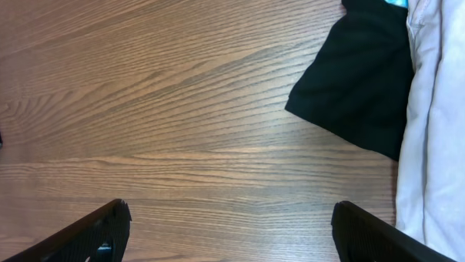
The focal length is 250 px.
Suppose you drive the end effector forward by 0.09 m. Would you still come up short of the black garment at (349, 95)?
Yes
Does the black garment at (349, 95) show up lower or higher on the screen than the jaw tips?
In the image, the black garment at (349, 95) appears higher than the jaw tips.
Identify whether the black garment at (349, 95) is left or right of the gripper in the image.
Going by the photo, right.
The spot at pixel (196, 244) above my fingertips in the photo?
No.
